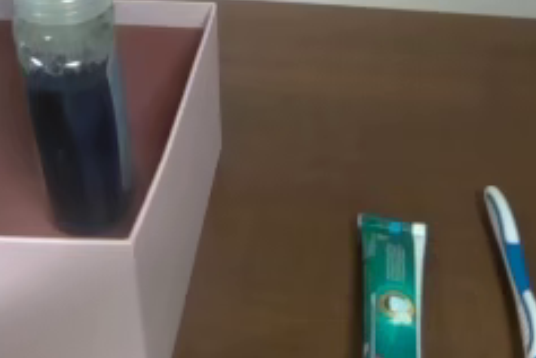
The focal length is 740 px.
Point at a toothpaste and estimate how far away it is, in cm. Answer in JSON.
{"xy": [392, 241], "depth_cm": 34.9}
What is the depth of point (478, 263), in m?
0.359
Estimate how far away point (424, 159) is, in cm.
43.6
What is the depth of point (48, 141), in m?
0.345
